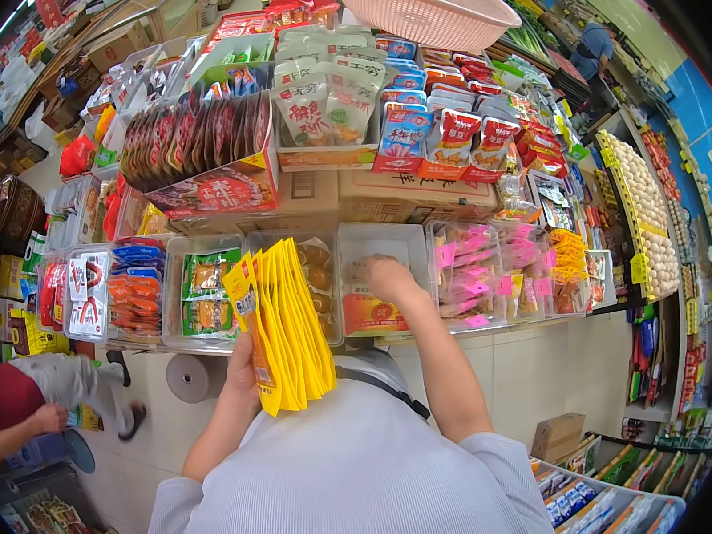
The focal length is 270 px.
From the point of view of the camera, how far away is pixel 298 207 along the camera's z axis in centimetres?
38.8

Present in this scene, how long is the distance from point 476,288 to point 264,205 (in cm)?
36.5

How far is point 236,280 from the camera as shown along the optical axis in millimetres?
325

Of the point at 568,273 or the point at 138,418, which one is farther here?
the point at 138,418

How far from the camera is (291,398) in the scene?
253 mm

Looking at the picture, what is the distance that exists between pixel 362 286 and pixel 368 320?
6.4cm

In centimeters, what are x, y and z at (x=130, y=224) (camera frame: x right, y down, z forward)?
(-49.7, -9.6, 45.0)

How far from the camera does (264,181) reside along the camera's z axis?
30.5cm

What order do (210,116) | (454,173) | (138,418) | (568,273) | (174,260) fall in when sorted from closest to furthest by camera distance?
1. (210,116)
2. (454,173)
3. (174,260)
4. (568,273)
5. (138,418)

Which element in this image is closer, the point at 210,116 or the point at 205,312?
the point at 210,116

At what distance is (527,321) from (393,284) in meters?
0.36

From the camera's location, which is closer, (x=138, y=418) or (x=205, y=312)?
(x=205, y=312)

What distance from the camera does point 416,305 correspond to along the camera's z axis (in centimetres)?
39.4

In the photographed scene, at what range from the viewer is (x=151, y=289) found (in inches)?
14.84

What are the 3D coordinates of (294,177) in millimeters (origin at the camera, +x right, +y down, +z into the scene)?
(-93, -138, 401)

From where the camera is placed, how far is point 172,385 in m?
0.96

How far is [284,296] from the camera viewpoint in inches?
11.28

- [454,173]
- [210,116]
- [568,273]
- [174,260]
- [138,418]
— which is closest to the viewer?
[210,116]

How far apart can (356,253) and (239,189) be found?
1.029 ft

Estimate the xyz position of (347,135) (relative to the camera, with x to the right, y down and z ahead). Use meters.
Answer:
(-0.010, -0.177, 0.337)

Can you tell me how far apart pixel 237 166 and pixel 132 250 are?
0.31m

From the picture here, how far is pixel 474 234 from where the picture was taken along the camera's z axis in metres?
0.47

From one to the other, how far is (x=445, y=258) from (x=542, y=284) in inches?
10.16
